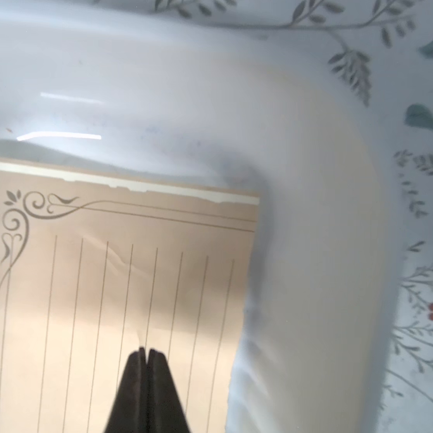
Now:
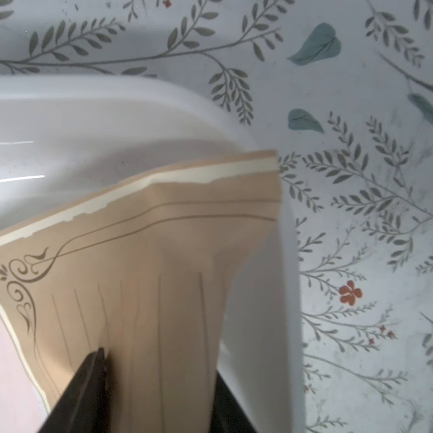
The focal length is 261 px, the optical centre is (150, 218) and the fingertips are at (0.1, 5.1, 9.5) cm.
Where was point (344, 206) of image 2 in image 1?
out of view
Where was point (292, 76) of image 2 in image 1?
[419, 69]
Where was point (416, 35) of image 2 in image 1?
out of view
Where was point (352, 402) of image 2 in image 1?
[422, 429]
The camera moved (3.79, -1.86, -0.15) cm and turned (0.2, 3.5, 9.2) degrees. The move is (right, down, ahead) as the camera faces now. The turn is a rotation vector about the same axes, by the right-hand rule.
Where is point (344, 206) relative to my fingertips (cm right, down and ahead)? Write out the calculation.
Same point in image 1: out of view, so can't triangulate
Estimated depth ≈ 15.2 cm
Right of the camera = (x − centre x) × depth ÷ focal length = (344 − 150) × 15.2 ÷ 261 = 11.3 cm
Down from the camera = (y − centre y) × depth ÷ focal length = (206 − 218) × 15.2 ÷ 261 = -0.7 cm
Offset = (right, down, depth) − fingertips = (11.3, -0.7, 15.2) − (0.1, 5.1, 9.5) = (11.2, -5.8, 5.7) cm
Between the fingers? no
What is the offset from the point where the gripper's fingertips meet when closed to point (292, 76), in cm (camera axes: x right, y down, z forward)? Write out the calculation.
Same point in image 1: (419, 69)
Lens distortion: small
With the camera's turn undone = (419, 69) rotated by (-0.2, -3.5, -9.2) degrees = (363, 41)
Disparity in x = 363 − 292 = 71 px
Pixels from centre = 363 − 150 = 213 px
Depth = (focal length × move right − pixels from centre × move ahead) ÷ disparity = (261 × 3.79 − 213 × (-0.15)) ÷ 71 = (989.19 − (-31.95)) ÷ 71 = 1021.14 ÷ 71 = 14.4 cm
Right of the camera ≈ 7.9 cm
Down from the camera ≈ -7.3 cm
Offset = (right, down, depth) − fingertips = (7.9, -7.3, 14.4) − (0.1, 5.1, 9.5) = (7.8, -12.4, 4.9) cm
Between the fingers? no
